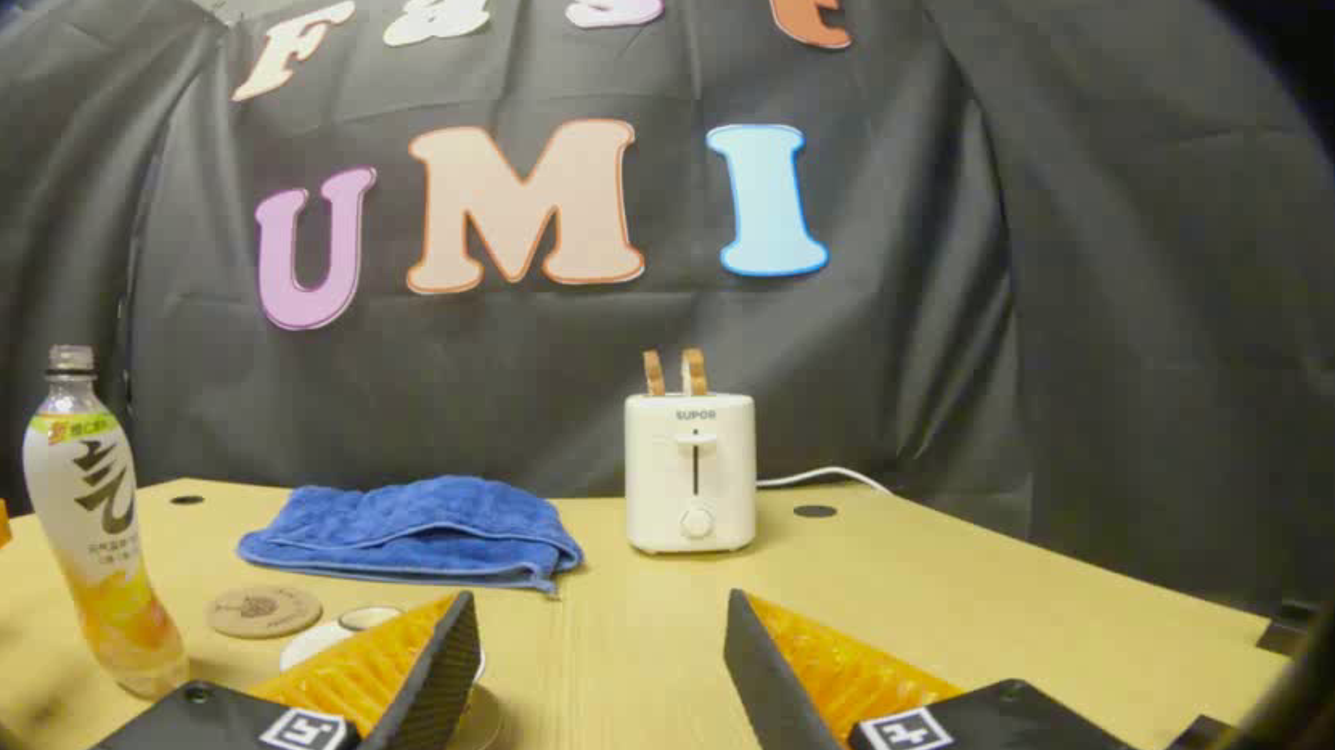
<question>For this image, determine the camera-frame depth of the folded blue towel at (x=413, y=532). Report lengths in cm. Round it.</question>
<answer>44 cm</answer>
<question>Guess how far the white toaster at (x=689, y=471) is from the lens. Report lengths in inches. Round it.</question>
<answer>19 in</answer>
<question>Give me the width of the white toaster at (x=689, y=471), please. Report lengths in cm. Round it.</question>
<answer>13 cm</answer>
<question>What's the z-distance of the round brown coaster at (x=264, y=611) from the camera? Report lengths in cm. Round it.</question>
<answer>29 cm</answer>
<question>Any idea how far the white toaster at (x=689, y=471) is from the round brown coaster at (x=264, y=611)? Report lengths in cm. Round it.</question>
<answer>40 cm</answer>
